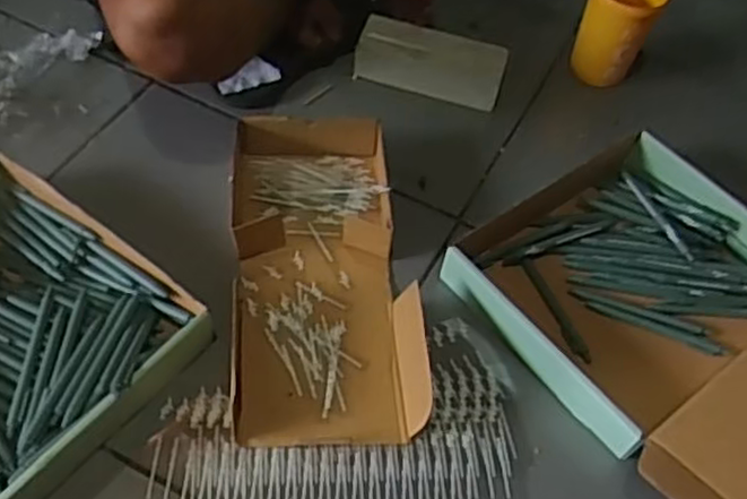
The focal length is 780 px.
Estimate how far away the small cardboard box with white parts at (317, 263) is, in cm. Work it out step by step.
Opposite edges: (331, 120), (331, 445)
True span ≈ 32.2 cm
Span in pixels = 445 − 120 = 325 px
Depth = focal length × true span ÷ span in pixels = 780 × 32.2 ÷ 325 = 77.3 cm
